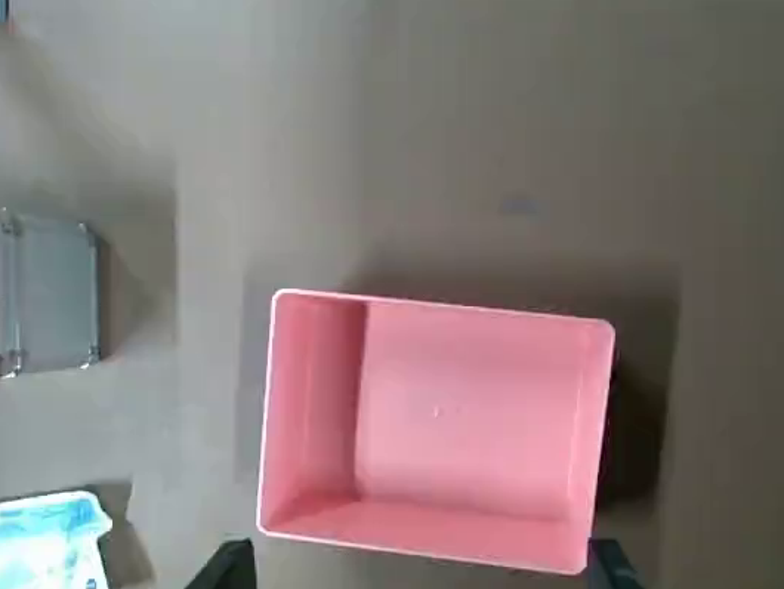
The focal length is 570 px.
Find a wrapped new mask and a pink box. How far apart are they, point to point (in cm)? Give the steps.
Wrapped new mask: pixel (34, 557), depth ≈ 66.1 cm
Pink box: pixel (426, 530), depth ≈ 58.0 cm
Difference in the image plane ≈ 46.4 cm
Depth difference = 66.1 - 58.0 = 8.1 cm
Distance = √(difference in the image plane² + depth difference²) = √(46.4² + 8.1²) = 47.1 cm
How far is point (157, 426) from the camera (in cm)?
66.1
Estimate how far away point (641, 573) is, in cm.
63.1
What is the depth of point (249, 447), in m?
0.654
